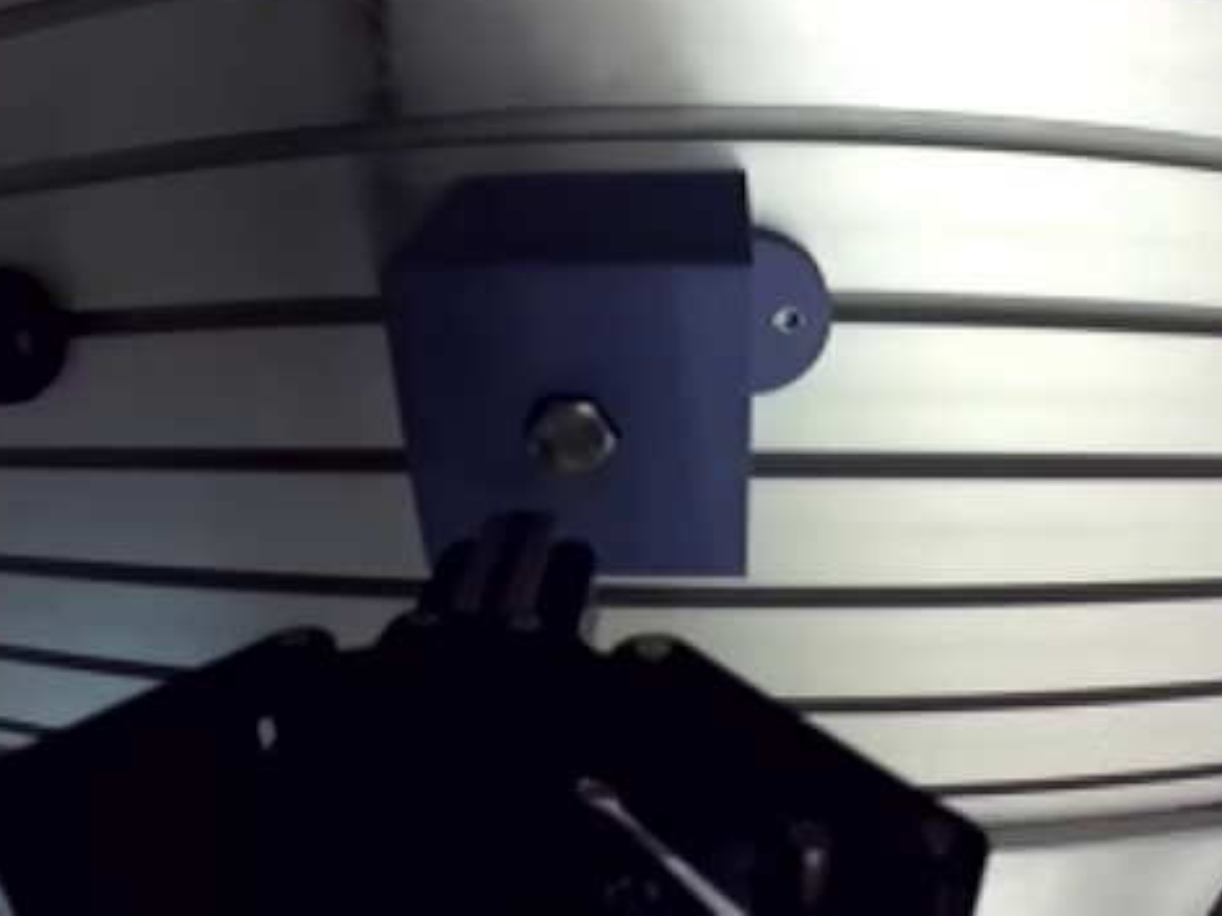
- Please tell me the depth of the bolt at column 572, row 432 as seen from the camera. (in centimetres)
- 20.3 centimetres from the camera.
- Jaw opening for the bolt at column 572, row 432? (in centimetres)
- Something like 1.8 centimetres.
